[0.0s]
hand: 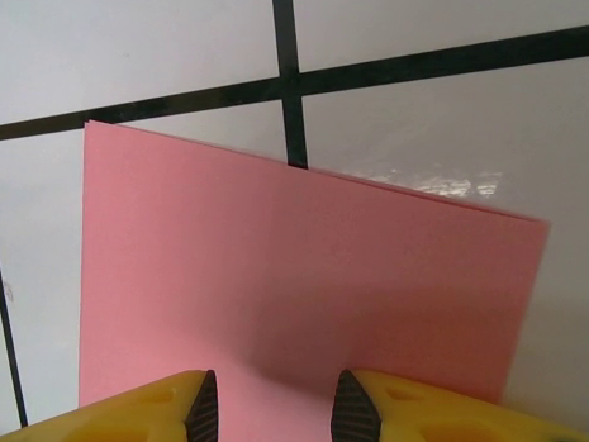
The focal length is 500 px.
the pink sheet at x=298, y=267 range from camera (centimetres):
9
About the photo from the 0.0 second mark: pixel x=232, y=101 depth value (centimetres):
9
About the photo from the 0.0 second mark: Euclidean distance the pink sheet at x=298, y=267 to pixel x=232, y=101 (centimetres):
3
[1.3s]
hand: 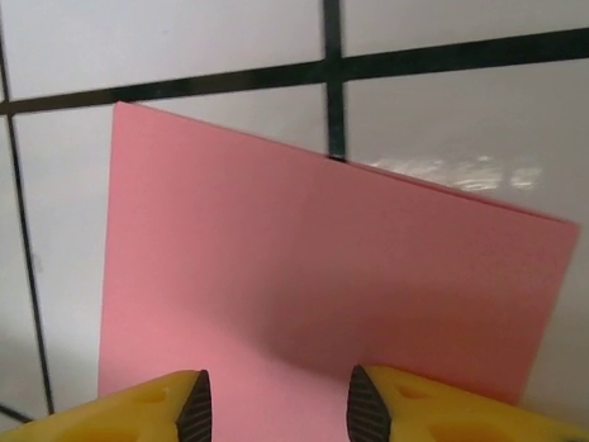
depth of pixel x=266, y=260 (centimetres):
10
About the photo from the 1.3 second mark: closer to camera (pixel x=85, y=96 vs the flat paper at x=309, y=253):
flat paper at x=309, y=253
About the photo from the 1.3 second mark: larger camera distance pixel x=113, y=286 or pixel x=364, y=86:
pixel x=113, y=286
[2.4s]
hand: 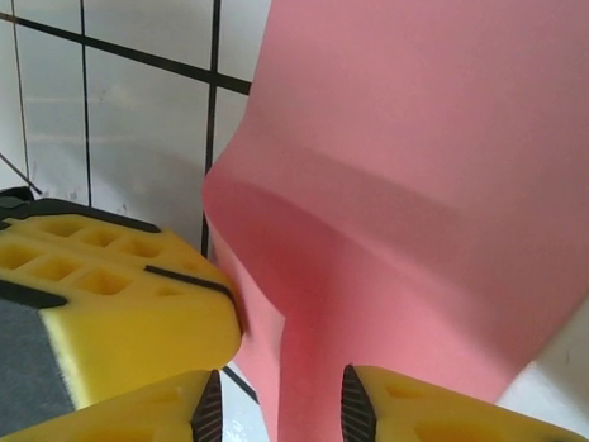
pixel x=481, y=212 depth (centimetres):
10
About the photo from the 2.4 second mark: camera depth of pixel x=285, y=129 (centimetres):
13
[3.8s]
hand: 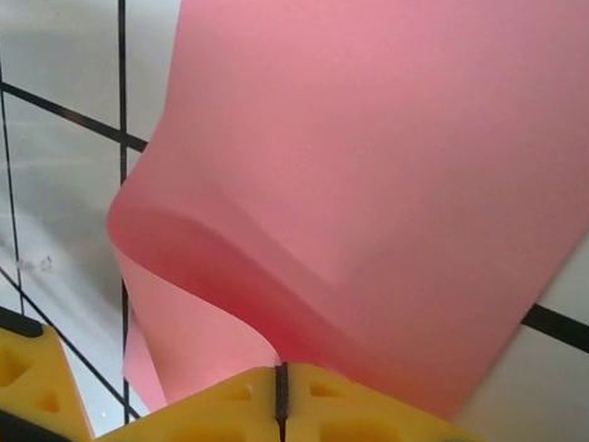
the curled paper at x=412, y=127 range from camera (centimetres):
8
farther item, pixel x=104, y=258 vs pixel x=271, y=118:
pixel x=104, y=258
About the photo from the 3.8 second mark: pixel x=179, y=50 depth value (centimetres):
12
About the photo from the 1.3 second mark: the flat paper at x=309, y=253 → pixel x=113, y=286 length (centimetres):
6
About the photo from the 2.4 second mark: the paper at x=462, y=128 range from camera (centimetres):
10
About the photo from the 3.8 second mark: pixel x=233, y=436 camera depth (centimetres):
7
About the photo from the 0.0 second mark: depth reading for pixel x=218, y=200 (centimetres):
10
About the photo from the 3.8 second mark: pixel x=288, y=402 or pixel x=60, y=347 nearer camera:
pixel x=288, y=402
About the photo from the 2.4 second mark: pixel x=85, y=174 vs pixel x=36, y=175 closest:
pixel x=85, y=174
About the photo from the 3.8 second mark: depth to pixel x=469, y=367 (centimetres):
9
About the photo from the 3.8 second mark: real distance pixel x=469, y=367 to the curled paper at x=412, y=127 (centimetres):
4
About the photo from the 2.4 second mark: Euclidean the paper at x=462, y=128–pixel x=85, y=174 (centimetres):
20
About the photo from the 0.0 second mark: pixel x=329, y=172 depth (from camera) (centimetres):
9
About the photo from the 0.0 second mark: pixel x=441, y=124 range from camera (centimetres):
8
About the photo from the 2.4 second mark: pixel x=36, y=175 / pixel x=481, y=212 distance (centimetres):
29
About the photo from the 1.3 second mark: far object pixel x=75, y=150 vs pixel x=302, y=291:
pixel x=75, y=150
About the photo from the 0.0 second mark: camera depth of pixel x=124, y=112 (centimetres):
11
